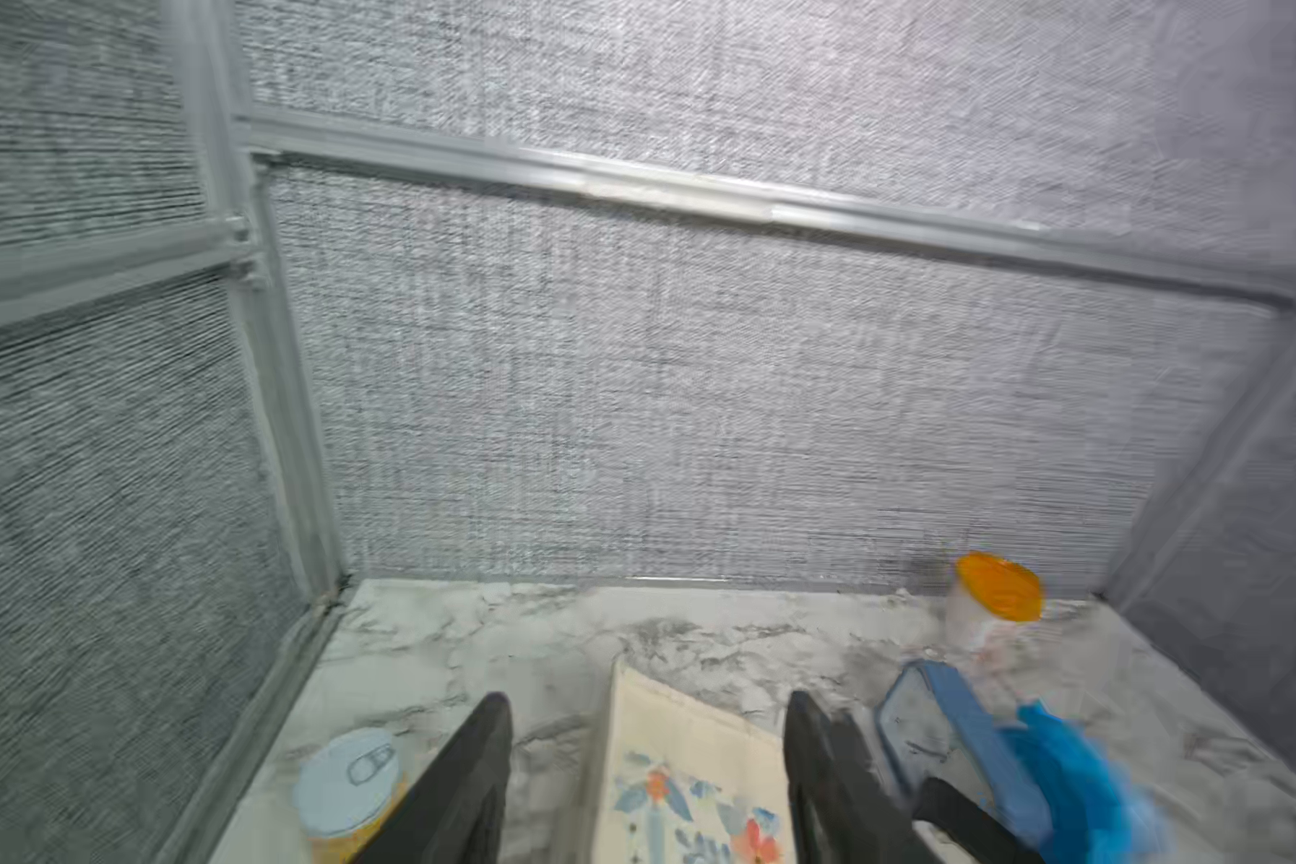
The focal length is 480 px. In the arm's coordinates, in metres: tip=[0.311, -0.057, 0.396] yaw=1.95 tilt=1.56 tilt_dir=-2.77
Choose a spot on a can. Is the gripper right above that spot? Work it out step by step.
Can: pixel (354, 784)
Going straight down, the gripper lands: below the picture
Gap right in the picture ≈ -0.173 m
Gap up in the picture ≈ 0.154 m
Picture right, in the arm's axes = (cos(yaw), sin(yaw)) = (cos(1.95), sin(1.95)) = (-0.370, 0.929)
Picture up, in the arm's axes = (-sin(yaw), cos(yaw)) = (-0.929, -0.370)
Move = gap right * picture right + gap up * picture up = -0.173 * (-0.370, 0.929) + 0.154 * (-0.929, -0.370) = (-0.079, -0.218) m
Target = tip + move = (0.311, -0.057) + (-0.079, -0.218) = (0.232, -0.275) m
Length of the move = sqrt((-0.079)^2 + (-0.218)^2) = 0.232 m
Lined up (within 0.02 m)? 0.232 >= 0.02, so no
